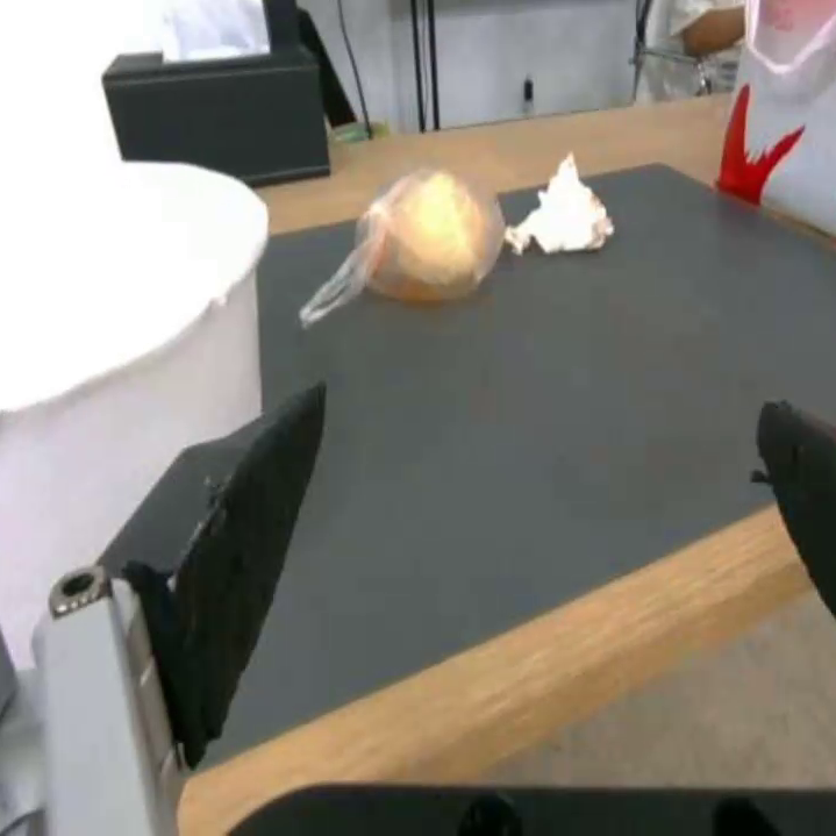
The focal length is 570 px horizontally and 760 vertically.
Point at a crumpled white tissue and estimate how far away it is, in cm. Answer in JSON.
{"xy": [565, 214], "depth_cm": 47.8}
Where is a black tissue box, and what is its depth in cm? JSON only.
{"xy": [218, 111], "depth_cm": 57.7}
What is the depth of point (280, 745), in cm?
19.0
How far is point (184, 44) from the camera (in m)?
0.589
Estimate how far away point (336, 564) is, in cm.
24.3
